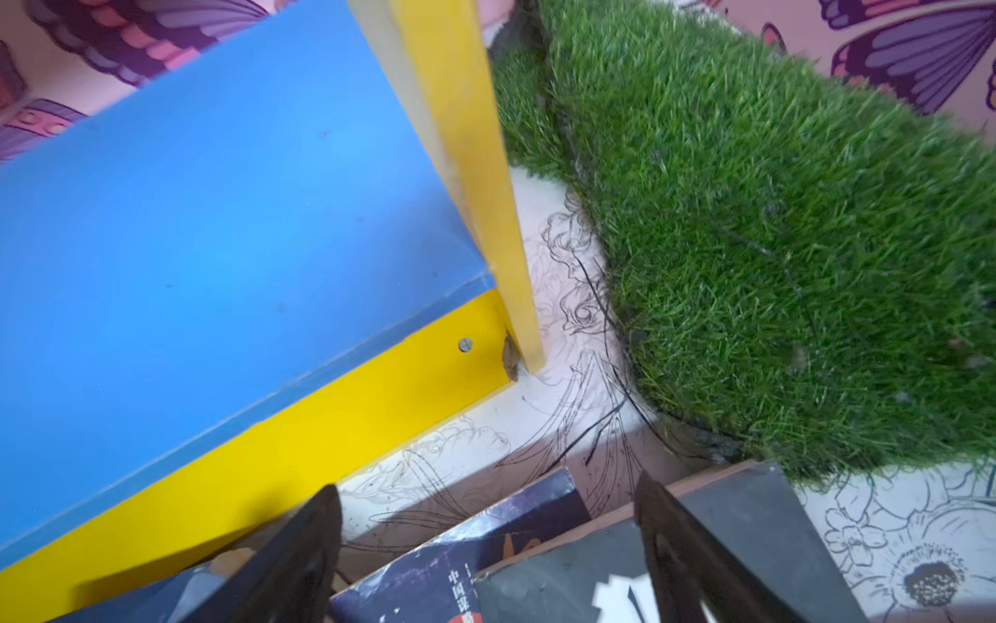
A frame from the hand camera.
Operator: Should you shift left or right to be lined up with the artificial grass at (793, 211)?
Robot: right
Operator: What's the z-distance of the artificial grass at (793, 211) from the camera (centimeters)? Leave out the unit.
Robot: 18.8
Operator: What is the vertical displacement of the artificial grass at (793, 211) from the gripper axis in the gripper's frame (centimeters)? Leave out the unit. Use signs: + is down.
Robot: -4.6
